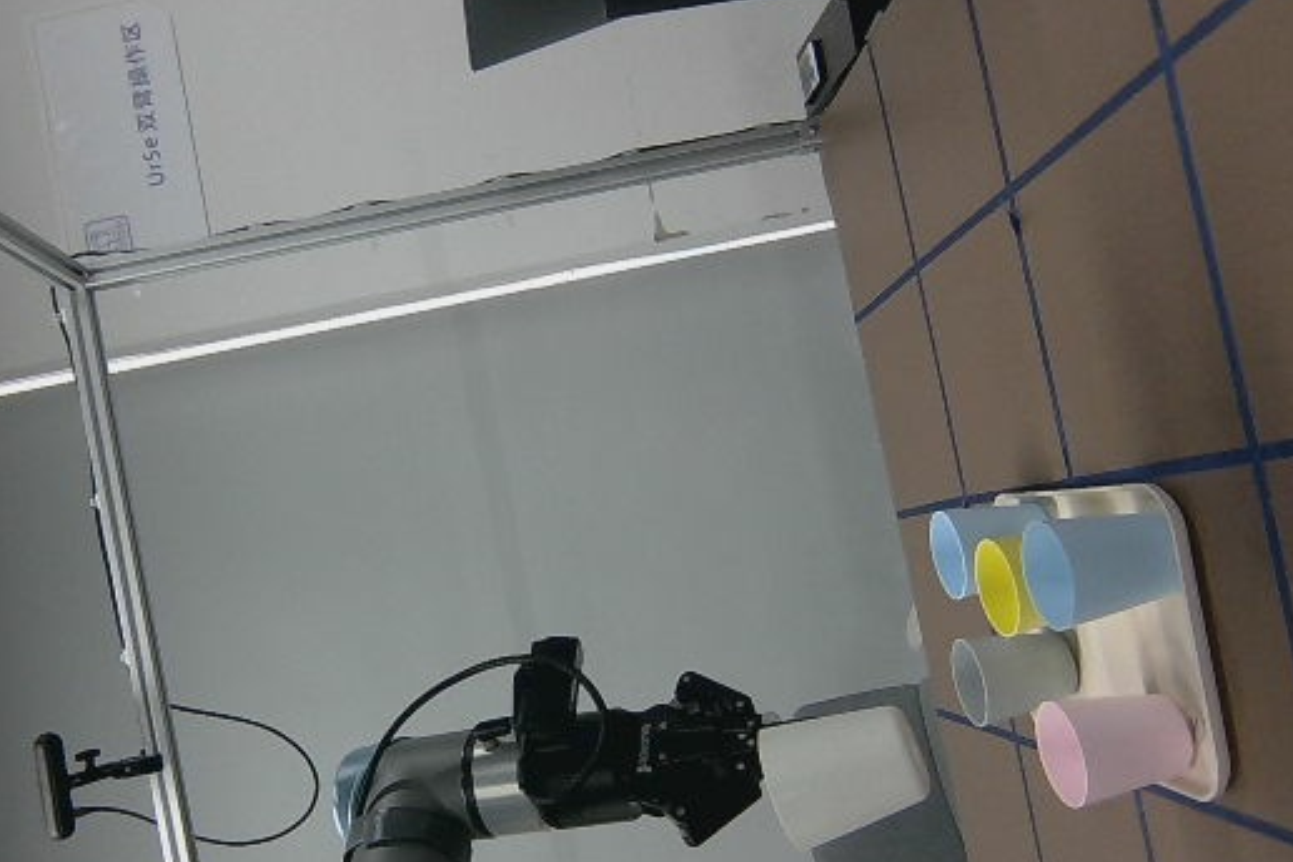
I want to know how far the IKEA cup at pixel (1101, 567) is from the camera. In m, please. 0.755
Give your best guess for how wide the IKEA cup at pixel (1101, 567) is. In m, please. 0.064
